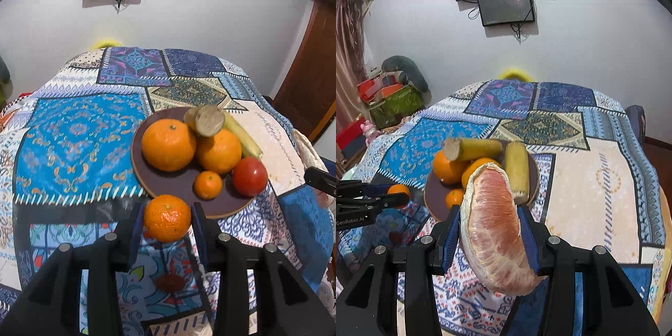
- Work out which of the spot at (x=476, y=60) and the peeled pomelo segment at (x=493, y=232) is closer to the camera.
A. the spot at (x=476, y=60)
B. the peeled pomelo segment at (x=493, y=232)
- B
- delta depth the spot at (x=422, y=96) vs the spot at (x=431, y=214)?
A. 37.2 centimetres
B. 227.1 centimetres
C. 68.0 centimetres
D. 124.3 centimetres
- D
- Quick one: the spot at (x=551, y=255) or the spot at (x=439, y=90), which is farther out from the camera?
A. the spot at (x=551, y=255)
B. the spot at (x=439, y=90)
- B
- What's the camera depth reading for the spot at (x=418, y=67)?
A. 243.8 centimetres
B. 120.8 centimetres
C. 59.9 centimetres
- B
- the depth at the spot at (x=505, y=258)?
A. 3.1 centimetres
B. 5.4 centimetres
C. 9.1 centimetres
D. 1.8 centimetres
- C
